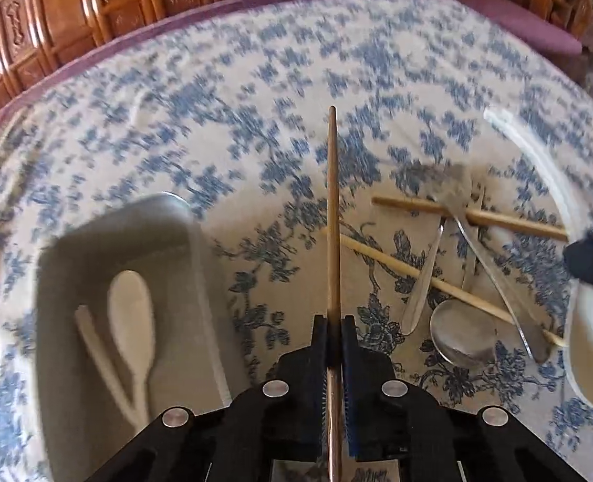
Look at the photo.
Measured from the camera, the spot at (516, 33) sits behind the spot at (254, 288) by 0.426 m.
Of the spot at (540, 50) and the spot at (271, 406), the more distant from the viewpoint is the spot at (540, 50).
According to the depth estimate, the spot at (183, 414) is 0.070 m from the camera.
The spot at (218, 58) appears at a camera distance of 0.378 m.
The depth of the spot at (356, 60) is 0.338 m.
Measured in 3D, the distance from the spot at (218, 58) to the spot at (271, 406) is 0.431 m.
